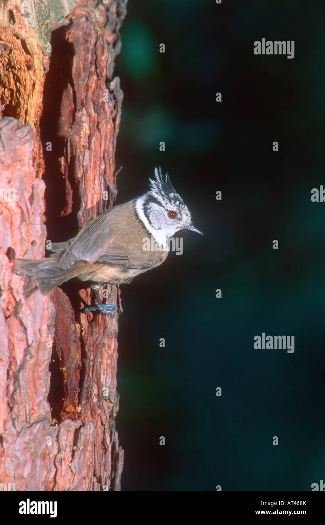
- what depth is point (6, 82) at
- 231 millimetres
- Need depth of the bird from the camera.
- 246 millimetres
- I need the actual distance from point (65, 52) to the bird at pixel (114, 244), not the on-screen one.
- 110 millimetres
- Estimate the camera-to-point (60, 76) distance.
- 247 millimetres
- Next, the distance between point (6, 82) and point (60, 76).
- 31 millimetres
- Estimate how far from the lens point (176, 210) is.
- 269 millimetres
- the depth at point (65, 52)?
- 245 millimetres
